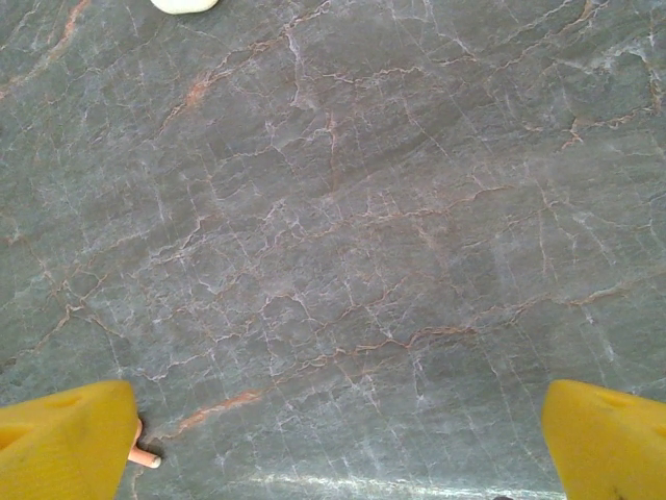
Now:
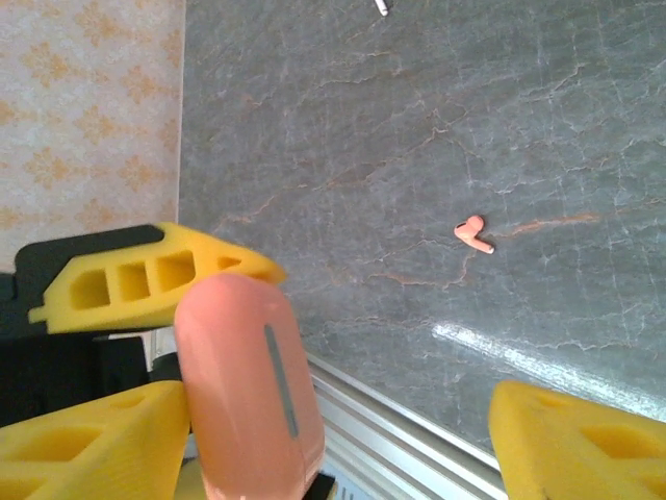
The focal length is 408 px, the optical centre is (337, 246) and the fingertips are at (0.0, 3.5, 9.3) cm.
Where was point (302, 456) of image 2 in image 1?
out of view
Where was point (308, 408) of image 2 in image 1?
out of view
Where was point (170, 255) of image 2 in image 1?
out of view
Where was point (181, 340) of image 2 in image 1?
out of view
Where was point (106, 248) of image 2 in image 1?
out of view
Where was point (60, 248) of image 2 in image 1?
out of view
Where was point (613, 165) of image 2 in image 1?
[258, 328]
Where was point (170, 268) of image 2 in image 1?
out of view
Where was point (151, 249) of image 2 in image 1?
out of view
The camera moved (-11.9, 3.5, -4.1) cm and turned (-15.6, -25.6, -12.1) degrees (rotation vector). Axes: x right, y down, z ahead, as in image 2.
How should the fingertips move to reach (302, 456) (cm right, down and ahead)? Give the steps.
Match in image 1: out of view, so can't triangulate
Estimated depth ≈ 9.1 cm
Right of the camera = (x - centre x) · depth / focal length = (302 - 337) · 9.1 / 408 = -0.8 cm
Down from the camera = (y - centre y) · depth / focal length = (456 - 246) · 9.1 / 408 = 4.7 cm
Offset = (right, down, depth) - fingertips = (-0.8, 4.7, 9.1) - (0.0, 3.5, 9.3) = (-0.8, 1.2, -0.2) cm
If I closed now, would that point be between the fingertips? yes
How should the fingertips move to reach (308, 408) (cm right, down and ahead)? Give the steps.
Match in image 1: out of view, so can't triangulate
Estimated depth ≈ 9.5 cm
Right of the camera = (x - centre x) · depth / focal length = (308 - 337) · 9.5 / 408 = -0.7 cm
Down from the camera = (y - centre y) · depth / focal length = (408 - 246) · 9.5 / 408 = 3.8 cm
Offset = (right, down, depth) - fingertips = (-0.7, 3.8, 9.5) - (0.0, 3.5, 9.3) = (-0.7, 0.3, 0.2) cm
If I closed now, would that point be between the fingertips? yes
